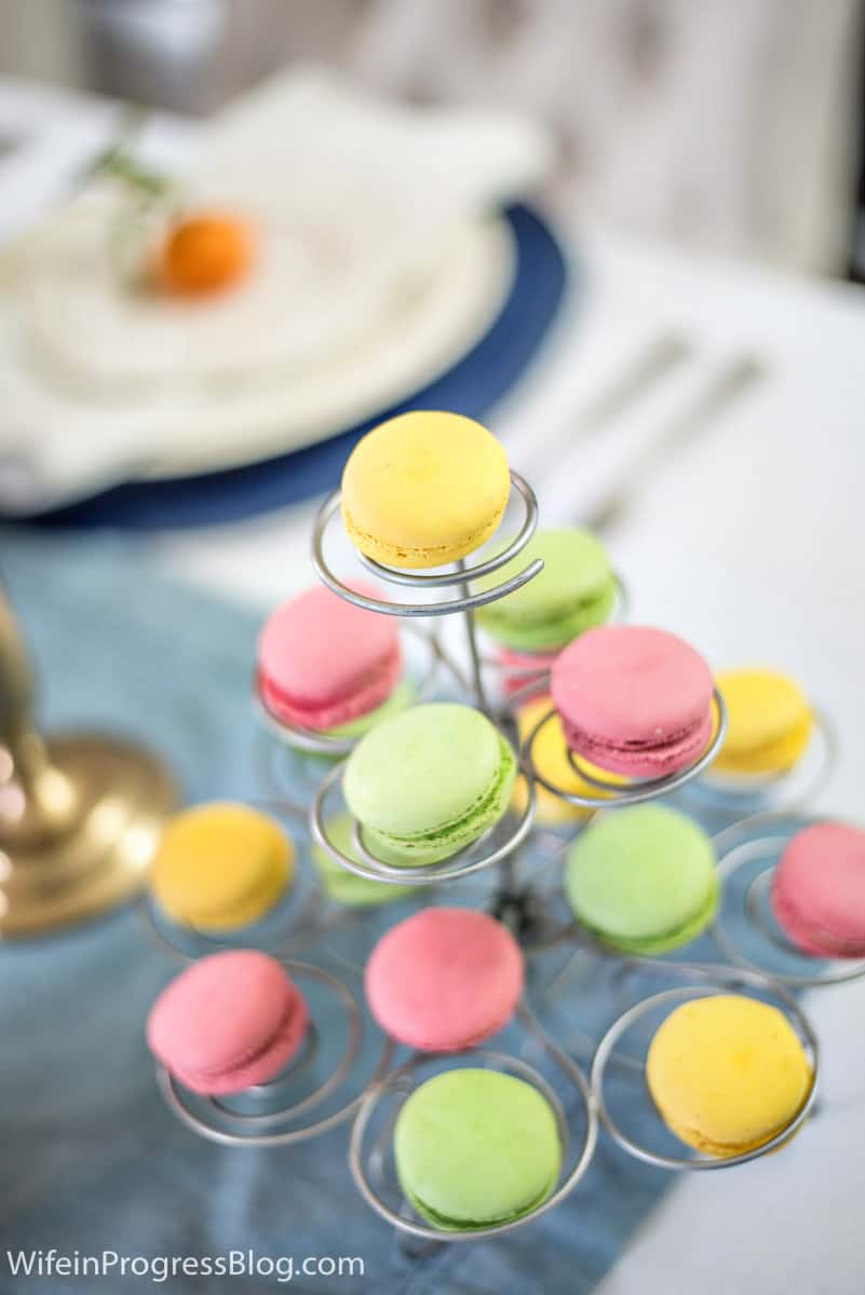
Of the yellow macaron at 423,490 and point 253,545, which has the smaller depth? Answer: The yellow macaron at 423,490
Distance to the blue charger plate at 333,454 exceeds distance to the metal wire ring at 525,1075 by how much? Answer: Approximately 9.6 inches
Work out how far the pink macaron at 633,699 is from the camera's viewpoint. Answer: Approximately 18.4 inches
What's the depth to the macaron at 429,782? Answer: Approximately 17.9 inches
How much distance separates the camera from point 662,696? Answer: Approximately 18.4 inches
